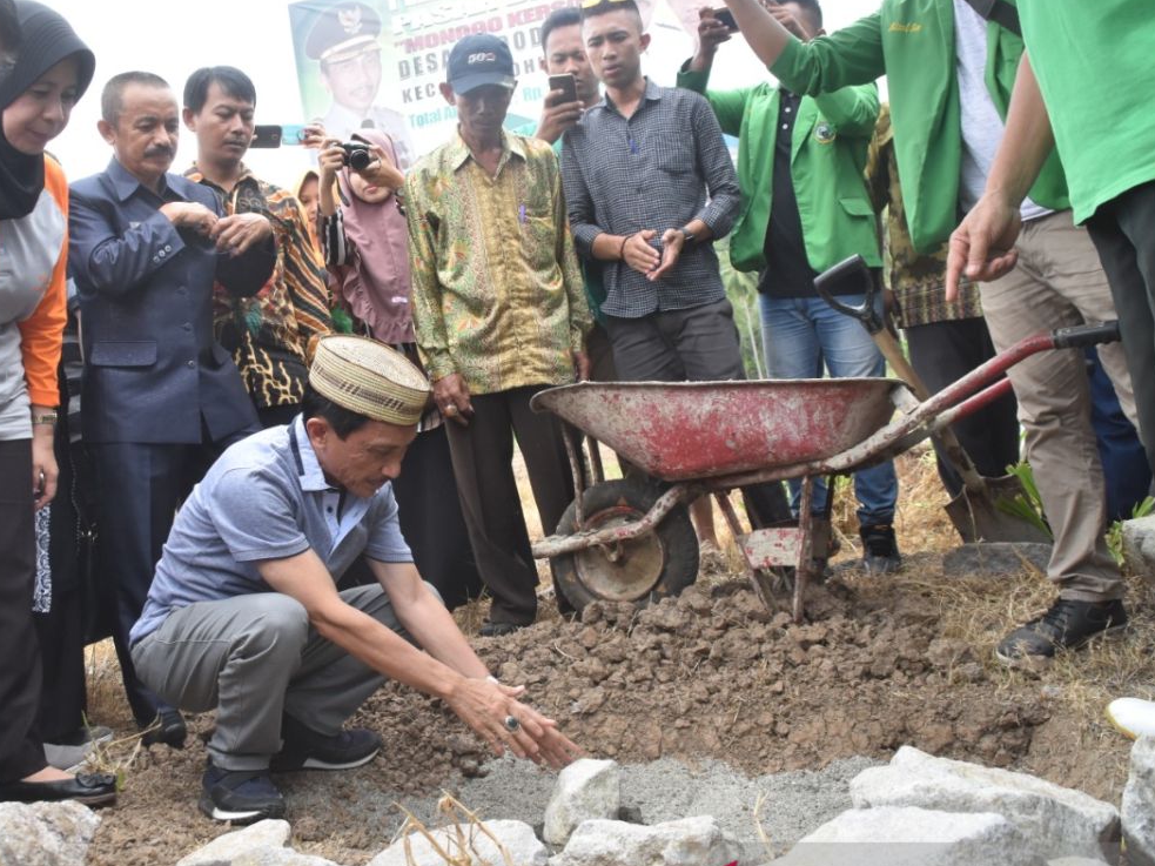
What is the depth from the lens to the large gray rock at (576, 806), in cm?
251.8
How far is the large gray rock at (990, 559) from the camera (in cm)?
404.5
